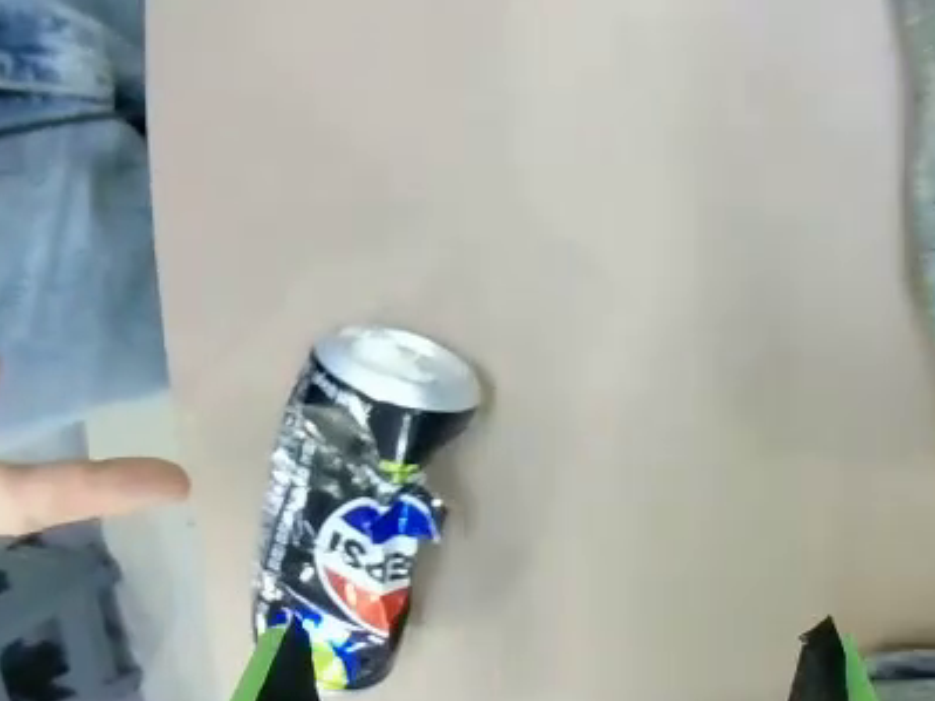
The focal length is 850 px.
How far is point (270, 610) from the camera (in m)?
0.267
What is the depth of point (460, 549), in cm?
28.9
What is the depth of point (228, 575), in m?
0.330
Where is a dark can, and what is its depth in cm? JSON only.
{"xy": [378, 397], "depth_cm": 23.2}
